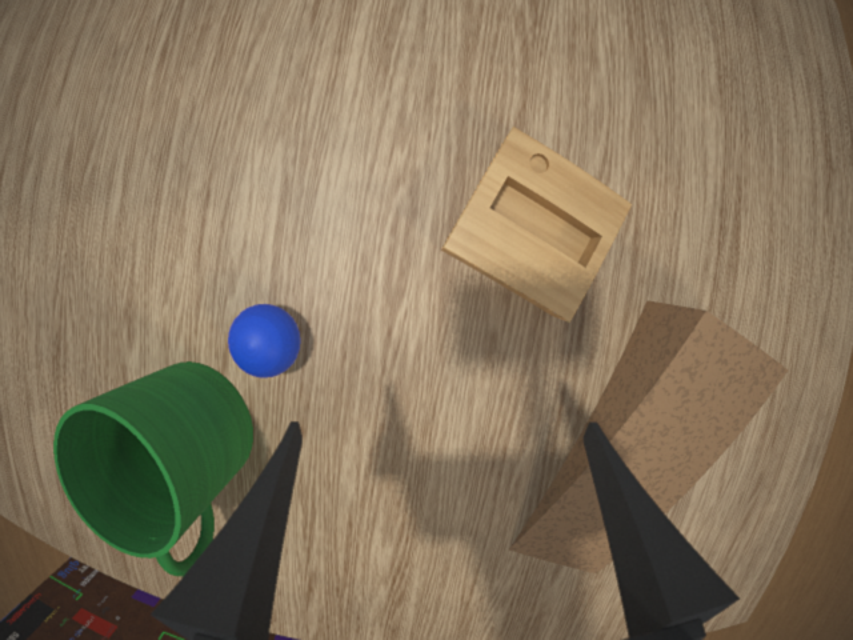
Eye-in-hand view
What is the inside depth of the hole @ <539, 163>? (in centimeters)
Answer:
0.5
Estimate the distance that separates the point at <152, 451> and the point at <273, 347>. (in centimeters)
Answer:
8.5
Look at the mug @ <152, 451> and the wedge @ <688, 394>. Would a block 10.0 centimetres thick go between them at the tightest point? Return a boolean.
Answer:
true
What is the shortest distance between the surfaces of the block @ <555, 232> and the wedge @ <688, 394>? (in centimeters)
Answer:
5.3
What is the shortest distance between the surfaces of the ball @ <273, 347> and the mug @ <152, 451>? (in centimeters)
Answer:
2.6
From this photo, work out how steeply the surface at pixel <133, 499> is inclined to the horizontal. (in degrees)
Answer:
90
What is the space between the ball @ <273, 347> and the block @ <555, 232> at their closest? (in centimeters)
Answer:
9.3
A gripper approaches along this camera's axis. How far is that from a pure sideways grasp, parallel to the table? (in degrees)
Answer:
83
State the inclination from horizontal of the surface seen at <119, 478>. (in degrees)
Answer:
90
